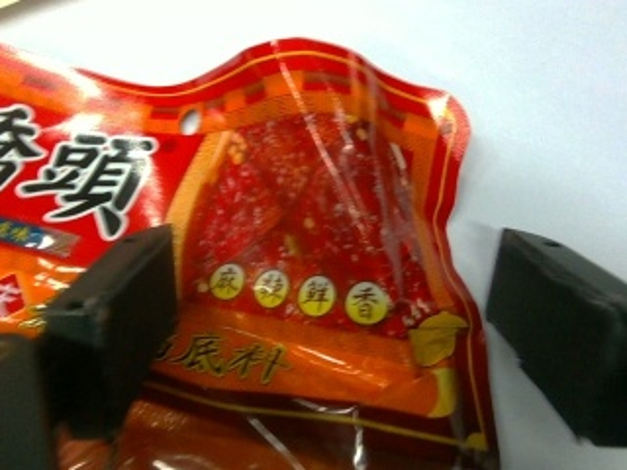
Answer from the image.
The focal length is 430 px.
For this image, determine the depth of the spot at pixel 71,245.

Approximately 8.6 centimetres.

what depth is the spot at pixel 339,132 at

Approximately 9.7 centimetres.

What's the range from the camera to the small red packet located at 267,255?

Approximately 9.0 centimetres.

